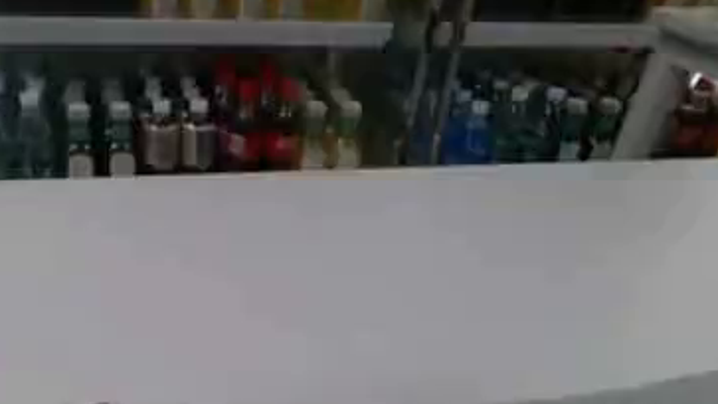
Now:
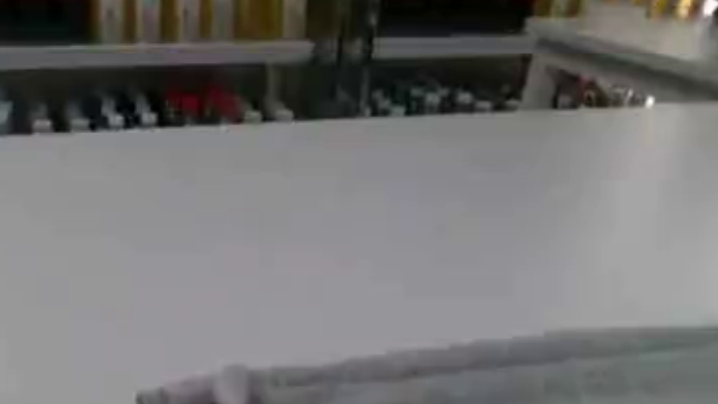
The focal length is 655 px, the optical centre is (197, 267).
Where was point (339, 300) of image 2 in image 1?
out of view
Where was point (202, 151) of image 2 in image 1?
[330, 223]
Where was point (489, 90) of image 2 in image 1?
[581, 83]
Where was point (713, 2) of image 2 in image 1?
out of view
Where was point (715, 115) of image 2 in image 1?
out of view
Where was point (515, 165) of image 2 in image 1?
out of view
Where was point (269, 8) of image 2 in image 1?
out of view
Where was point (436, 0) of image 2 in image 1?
out of view
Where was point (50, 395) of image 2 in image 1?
out of view
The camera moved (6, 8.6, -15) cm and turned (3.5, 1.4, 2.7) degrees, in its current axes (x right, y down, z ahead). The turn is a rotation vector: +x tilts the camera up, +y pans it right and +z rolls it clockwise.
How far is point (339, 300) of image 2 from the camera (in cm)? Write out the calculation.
In image 1: out of view, so can't triangulate
Depth ≈ 32.6 cm
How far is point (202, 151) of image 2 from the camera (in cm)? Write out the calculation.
In image 1: (330, 223)
Lens distortion: small
Without the rotation = (330, 223) rotated by (-3.5, -1.4, -2.7) degrees = (312, 257)
Shift in x = 312 − 202 = 110 px
Pixels from centre = 312 − 197 = 115 px
Depth = (focal length × move right − pixels from centre × move ahead) / shift = (655 × 6 − 115 × (-15)) / 110 = (3930 − (-1725)) / 110 = 5655 / 110 = 51.4 cm
